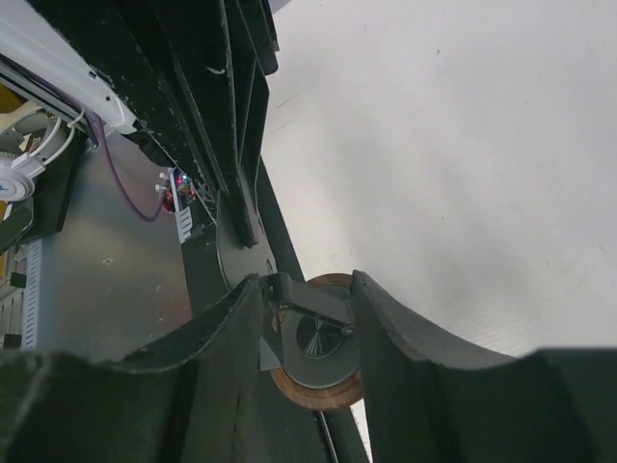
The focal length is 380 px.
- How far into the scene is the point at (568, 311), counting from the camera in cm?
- 31.6 centimetres from the camera.
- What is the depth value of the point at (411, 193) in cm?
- Roughly 42.0 centimetres.
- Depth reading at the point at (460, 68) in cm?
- About 44.7 centimetres.
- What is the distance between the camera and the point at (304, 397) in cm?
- Close to 23.8 centimetres.
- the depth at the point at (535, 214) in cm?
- Somewhere near 35.4 centimetres.
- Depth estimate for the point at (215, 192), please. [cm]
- 14.9 centimetres or so.
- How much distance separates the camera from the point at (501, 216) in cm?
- That's 36.8 centimetres.
